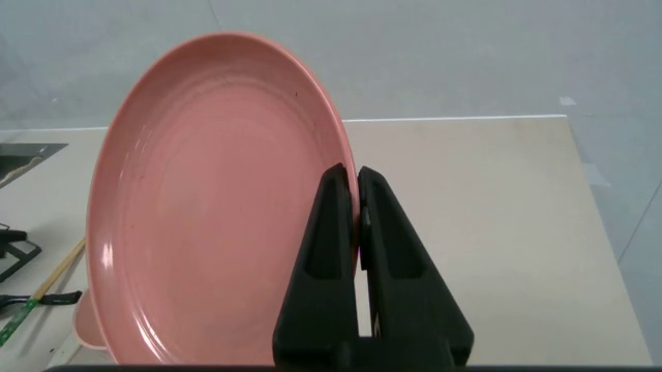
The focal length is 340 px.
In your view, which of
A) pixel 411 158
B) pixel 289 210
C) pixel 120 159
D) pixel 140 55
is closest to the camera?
pixel 289 210

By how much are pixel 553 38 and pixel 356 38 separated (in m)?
0.295

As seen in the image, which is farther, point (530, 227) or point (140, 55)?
point (140, 55)

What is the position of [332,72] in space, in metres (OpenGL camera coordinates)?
(0.008, 0.215, -0.633)

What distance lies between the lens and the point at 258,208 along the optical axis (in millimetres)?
156

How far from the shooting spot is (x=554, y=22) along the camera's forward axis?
1.517ft

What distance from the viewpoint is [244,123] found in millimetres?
162

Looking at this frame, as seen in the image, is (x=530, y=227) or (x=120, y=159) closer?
(x=120, y=159)

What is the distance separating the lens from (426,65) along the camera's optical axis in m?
0.562

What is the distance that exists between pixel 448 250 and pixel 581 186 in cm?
20.1

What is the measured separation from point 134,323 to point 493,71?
57.1cm

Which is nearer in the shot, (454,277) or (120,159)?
(120,159)

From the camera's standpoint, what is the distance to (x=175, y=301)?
0.170 m

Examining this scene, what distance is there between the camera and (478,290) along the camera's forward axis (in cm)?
35.5

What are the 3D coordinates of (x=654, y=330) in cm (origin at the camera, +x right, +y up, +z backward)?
(76.3, -33.5, -78.2)

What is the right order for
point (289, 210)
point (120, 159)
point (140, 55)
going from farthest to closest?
point (140, 55), point (120, 159), point (289, 210)

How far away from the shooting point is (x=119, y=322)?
0.169 meters

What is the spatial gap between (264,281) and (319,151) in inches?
2.46

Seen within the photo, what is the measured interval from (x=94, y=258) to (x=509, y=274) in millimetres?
372

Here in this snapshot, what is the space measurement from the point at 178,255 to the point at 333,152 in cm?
10.4

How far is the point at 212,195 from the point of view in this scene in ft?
0.555

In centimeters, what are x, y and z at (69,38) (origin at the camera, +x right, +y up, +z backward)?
(-62.3, 35.8, -80.5)

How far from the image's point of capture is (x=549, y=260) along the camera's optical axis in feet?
1.191
